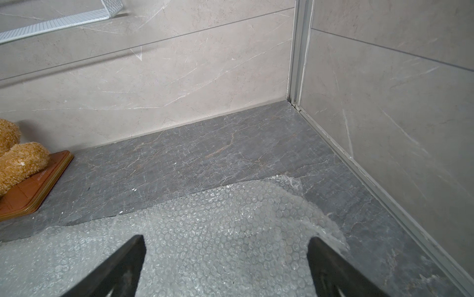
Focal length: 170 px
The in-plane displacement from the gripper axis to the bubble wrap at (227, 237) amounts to 0.005 m left and 0.163 m down.
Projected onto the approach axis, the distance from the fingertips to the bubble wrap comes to 0.127 m.
